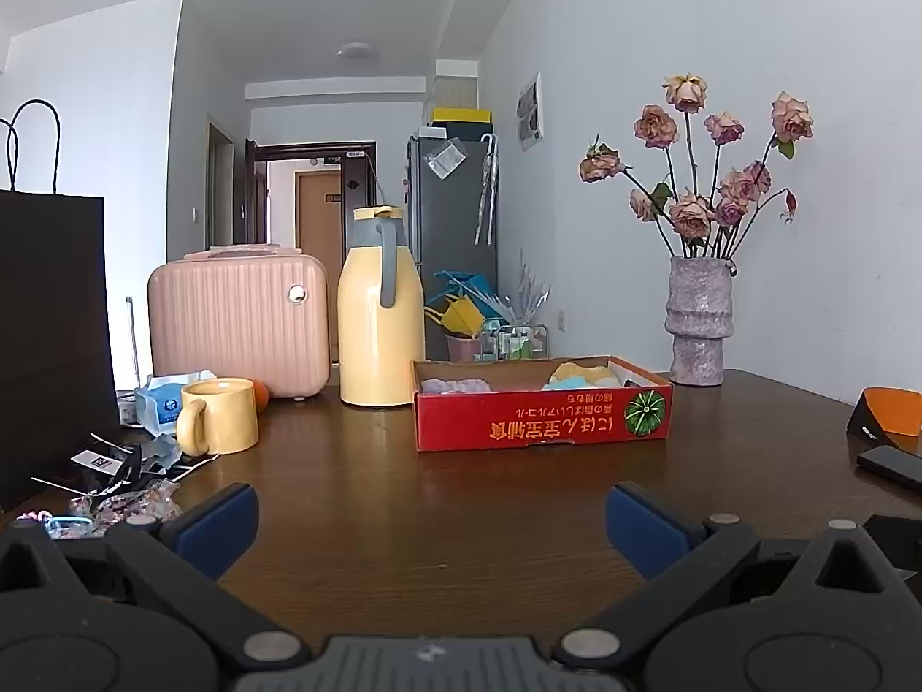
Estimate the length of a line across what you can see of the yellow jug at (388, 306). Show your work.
Actual span ≈ 13.7 cm
Edge pixels: (336, 308), (423, 306)
Span in the image = √((423 − 336)² + (308 − 306)²) = 87 px
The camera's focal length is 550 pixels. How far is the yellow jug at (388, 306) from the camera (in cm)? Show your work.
Depth = focal length × actual span ÷ span in the image = 550 × 13.7 ÷ 87 = 86.6 cm
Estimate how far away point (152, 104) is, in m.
2.630
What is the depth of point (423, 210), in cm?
345.4
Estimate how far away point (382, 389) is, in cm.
83.9
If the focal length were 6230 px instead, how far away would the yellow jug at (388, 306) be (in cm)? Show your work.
Depth = focal length × actual span ÷ span in the image = 6230 × 13.7 ÷ 87 = 981.0 cm
